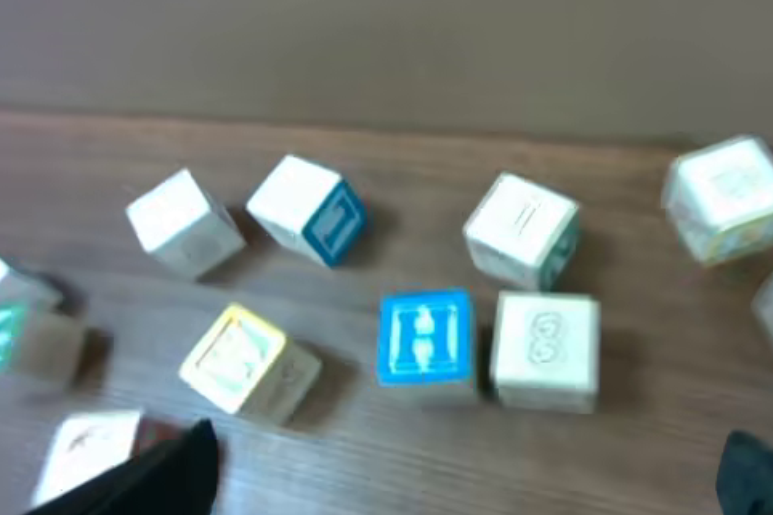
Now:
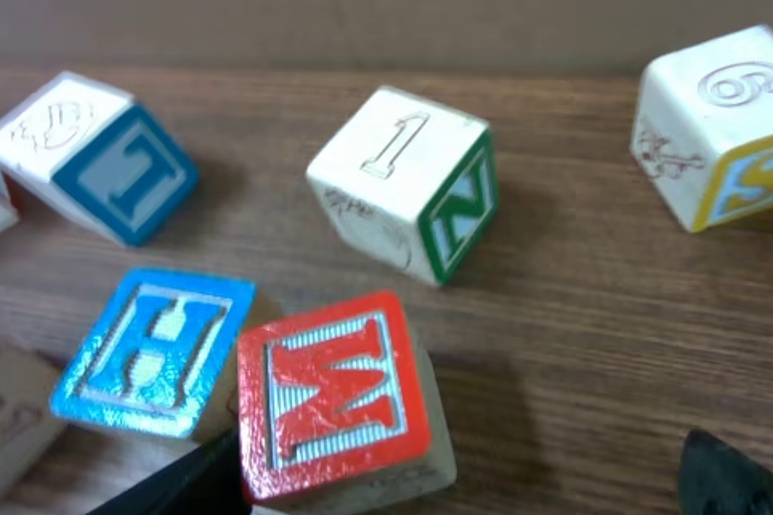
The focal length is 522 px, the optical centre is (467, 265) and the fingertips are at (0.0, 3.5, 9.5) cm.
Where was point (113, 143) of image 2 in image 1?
[329, 205]
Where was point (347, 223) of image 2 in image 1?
[484, 260]
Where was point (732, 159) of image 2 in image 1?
[732, 229]
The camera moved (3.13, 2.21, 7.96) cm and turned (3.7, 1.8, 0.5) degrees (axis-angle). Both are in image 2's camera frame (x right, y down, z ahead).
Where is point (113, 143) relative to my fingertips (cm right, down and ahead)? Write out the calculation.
Match in image 1: (329, 205)
Lens distortion: small
With the camera's turn undone = (329, 205) rotated by (-3.7, -1.8, -0.5) degrees = (312, 240)
Parallax in x = 312 - 113 = 199 px
Pixels from centre = 312 - 467 = -155 px
Depth = (focal length * move right - pixels from centre * move ahead) / parallax = (522 * 3.13 - (-155) * 7.96) / 199 = (1633.86 - (-1233.8)) / 199 = 2867.66 / 199 = 14.4 cm
Right of the camera = (x - centre x) * depth / focal length = (113 - 467) * 14.4 / 522 = -9.8 cm
Down from the camera = (y - centre y) * depth / focal length = (143 - 265) * 14.4 / 522 = -3.4 cm
Offset = (right, down, depth) - fingertips = (-9.8, -3.4, 14.4) - (0.0, 3.5, 9.5) = (-9.8, -6.9, 4.9) cm
Would the fingertips close on that exact spot? no
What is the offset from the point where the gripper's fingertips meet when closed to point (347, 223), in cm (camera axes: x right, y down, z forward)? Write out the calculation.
Match in image 1: (484, 260)
Lens distortion: small
With the camera's turn undone = (484, 260) rotated by (-3.7, -1.8, -0.5) degrees = (468, 294)
Parallax in x = 468 - 347 = 121 px
Pixels from centre = 468 - 467 = 1 px
Depth = (focal length * move right - pixels from centre * move ahead) / parallax = (522 * 3.13 - 1 * 7.96) / 121 = (1633.86 - 7.96) / 121 = 1625.9 / 121 = 13.4 cm
Right of the camera = (x - centre x) * depth / focal length = (347 - 467) * 13.4 / 522 = -3.1 cm
Down from the camera = (y - centre y) * depth / focal length = (223 - 265) * 13.4 / 522 = -1.1 cm
Offset = (right, down, depth) - fingertips = (-3.1, -1.1, 13.4) - (0.0, 3.5, 9.5) = (-3.1, -4.6, 3.9) cm
Would the fingertips close on that exact spot? no
